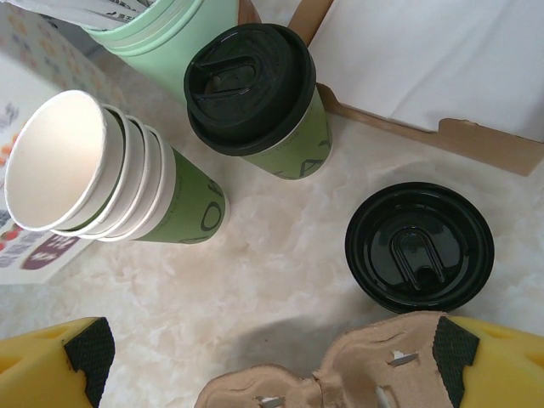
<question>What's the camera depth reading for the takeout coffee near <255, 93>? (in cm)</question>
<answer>19.3</answer>
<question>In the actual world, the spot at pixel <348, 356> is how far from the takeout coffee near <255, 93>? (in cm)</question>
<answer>17.6</answer>
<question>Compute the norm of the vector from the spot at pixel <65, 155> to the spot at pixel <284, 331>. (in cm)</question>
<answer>21.1</answer>
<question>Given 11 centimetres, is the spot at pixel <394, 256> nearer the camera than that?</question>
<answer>No</answer>
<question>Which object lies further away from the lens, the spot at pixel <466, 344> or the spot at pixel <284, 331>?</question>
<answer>spot at pixel <284, 331></answer>
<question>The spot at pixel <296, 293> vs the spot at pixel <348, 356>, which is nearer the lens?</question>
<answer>spot at pixel <348, 356></answer>
